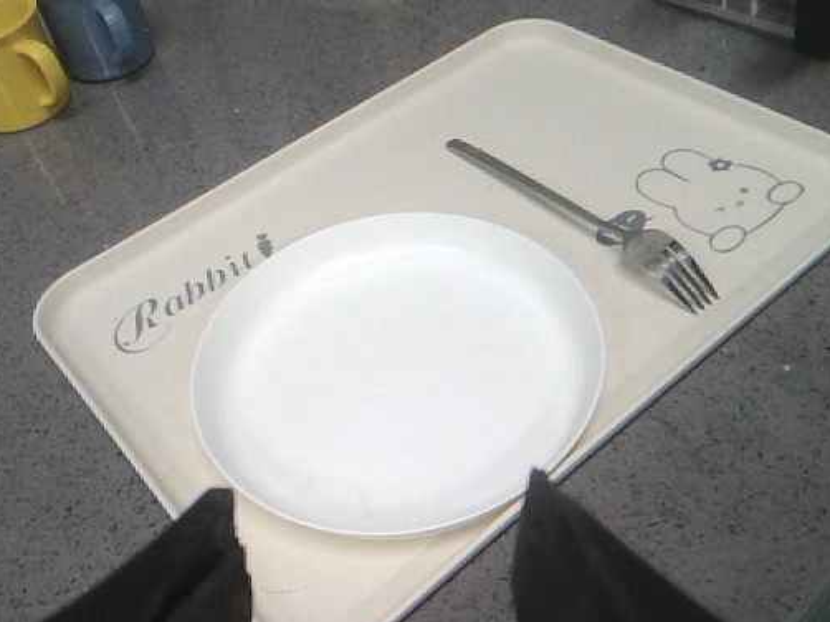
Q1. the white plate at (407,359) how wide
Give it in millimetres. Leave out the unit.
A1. 182

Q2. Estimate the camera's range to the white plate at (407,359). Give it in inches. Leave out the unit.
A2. 14.9

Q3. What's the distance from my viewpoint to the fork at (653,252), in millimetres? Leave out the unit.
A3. 382

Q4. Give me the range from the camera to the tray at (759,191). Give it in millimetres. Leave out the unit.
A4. 422

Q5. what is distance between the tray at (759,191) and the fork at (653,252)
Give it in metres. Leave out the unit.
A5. 0.086

